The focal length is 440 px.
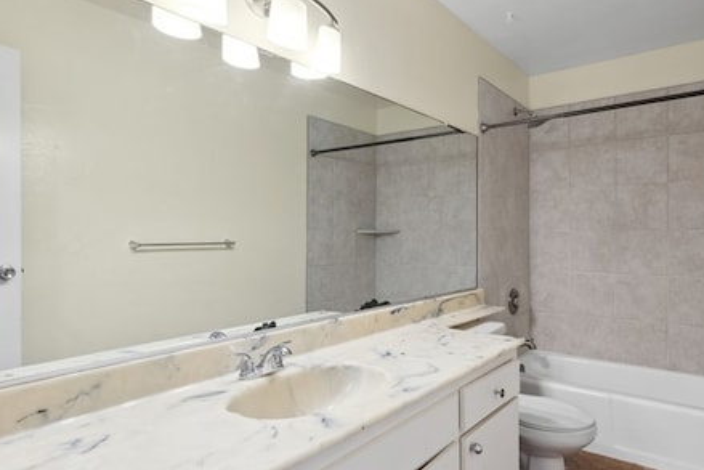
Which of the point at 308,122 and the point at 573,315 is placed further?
the point at 573,315

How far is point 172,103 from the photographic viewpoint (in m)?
1.27

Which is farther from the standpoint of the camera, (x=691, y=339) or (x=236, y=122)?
(x=691, y=339)

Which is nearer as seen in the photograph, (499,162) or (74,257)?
(74,257)

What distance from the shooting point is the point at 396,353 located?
1519 mm

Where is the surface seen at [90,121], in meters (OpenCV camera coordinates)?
(-0.61, -0.27, 1.10)

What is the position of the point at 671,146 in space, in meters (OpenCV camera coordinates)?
(1.97, -0.54, 2.60)

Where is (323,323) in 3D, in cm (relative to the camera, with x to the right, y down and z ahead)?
(-10, 32, 160)

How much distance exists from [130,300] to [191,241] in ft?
0.74

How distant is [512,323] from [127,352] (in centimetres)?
237

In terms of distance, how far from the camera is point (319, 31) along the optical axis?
1.60 meters

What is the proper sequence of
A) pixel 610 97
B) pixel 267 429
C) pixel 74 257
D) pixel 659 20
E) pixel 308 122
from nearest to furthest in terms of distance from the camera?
pixel 267 429 → pixel 74 257 → pixel 308 122 → pixel 659 20 → pixel 610 97

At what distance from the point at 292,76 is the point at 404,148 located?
0.68 m

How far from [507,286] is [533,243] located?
19.6 inches

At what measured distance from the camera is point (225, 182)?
4.58ft

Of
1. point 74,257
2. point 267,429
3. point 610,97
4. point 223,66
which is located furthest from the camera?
point 610,97

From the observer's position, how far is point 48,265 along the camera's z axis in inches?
40.9

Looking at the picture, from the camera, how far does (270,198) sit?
4.98 feet

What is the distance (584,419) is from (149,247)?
6.32ft

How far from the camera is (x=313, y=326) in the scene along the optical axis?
156 centimetres

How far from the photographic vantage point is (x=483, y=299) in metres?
2.53

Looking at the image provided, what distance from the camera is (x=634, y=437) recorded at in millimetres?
2243

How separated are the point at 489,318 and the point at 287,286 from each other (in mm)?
1519
